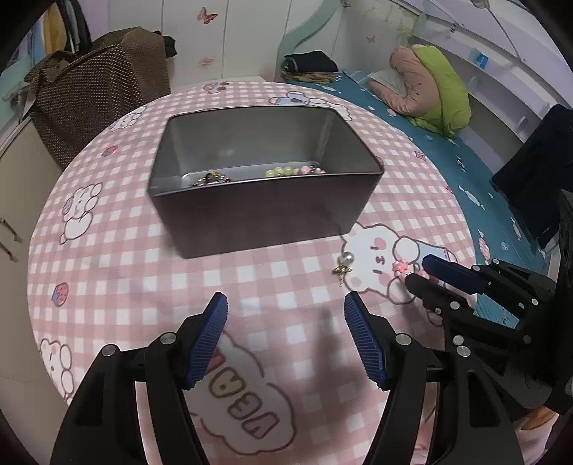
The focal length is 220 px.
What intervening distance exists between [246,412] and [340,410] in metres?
0.060

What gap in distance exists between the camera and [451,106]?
2.927ft

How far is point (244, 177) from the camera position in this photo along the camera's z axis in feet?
0.666

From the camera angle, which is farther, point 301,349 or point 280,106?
point 280,106

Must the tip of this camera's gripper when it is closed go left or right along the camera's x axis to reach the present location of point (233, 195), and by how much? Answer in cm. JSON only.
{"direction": "left", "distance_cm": 2.8}

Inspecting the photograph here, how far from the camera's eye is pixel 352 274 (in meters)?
0.165

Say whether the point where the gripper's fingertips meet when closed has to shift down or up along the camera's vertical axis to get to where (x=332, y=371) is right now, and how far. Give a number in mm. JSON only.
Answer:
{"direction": "down", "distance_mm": 51}

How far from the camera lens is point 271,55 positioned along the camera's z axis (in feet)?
3.730

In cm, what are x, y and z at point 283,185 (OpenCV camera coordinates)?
(-0.2, -2.9, 11.6)

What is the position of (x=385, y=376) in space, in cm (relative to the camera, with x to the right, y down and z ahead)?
(3.4, 4.8, 6.1)

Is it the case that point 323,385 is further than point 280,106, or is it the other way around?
point 280,106

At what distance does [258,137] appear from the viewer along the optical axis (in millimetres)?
185

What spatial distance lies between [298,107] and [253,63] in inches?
59.17

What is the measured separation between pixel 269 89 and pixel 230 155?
25.1 centimetres

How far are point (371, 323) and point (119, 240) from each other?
0.197 meters

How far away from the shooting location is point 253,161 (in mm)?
209

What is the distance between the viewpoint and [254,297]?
14.6 cm

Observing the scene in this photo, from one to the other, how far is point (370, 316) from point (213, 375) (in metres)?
0.099

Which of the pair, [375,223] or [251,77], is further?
[251,77]

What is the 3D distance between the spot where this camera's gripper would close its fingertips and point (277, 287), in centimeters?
2.3

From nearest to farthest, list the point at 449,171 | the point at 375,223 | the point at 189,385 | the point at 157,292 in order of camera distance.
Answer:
the point at 189,385, the point at 157,292, the point at 375,223, the point at 449,171

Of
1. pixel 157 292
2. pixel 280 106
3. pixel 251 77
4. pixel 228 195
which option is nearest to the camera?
pixel 228 195

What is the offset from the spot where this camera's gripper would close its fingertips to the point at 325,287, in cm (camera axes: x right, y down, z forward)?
(2.7, -0.1, 2.6)

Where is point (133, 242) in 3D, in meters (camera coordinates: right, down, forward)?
(-0.129, 0.002, 0.153)

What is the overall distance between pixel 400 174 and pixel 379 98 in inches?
54.79

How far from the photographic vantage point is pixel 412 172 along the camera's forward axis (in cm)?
25.6

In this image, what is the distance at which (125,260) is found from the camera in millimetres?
143
